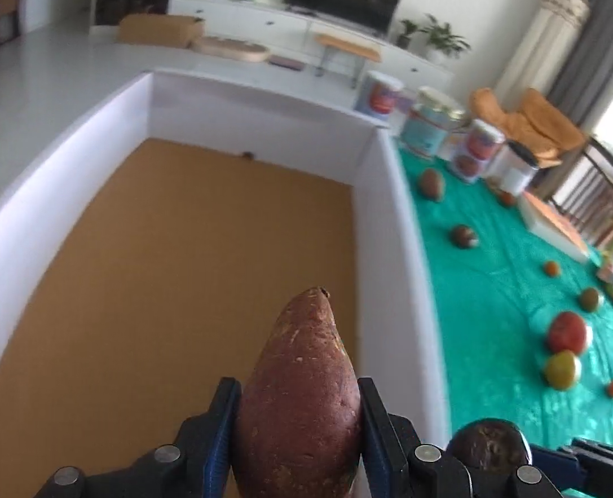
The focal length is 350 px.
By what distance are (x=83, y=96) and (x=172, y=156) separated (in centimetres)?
180.1

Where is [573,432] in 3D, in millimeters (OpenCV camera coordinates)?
(347, 215, 298)

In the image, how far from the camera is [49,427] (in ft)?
0.550

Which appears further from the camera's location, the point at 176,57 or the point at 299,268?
the point at 176,57

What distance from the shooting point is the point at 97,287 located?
25.5cm

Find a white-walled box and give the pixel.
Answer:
(389, 241)

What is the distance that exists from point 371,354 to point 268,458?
0.641 feet

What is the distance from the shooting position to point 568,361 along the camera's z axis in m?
0.315

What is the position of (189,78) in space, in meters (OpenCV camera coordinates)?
(-0.132, -0.204, 0.357)

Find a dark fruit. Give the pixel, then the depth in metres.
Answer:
[464, 236], 0.449 metres

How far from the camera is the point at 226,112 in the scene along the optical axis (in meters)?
0.388

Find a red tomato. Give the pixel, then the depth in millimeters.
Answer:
(568, 332), 349 millimeters

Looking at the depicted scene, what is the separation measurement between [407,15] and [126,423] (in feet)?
10.135

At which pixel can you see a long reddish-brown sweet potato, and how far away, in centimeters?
(299, 421), 8.5 centimeters

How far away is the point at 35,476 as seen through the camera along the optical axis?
0.457 feet

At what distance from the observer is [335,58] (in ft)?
8.117

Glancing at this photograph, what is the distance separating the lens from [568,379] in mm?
308

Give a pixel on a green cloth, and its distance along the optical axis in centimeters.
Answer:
(514, 286), 44.8 centimeters

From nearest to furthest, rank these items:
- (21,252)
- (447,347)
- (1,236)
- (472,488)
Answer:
(472,488) → (1,236) → (21,252) → (447,347)

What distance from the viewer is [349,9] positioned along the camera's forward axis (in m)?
2.333

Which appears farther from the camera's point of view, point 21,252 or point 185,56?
point 185,56

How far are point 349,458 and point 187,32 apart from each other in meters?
2.826
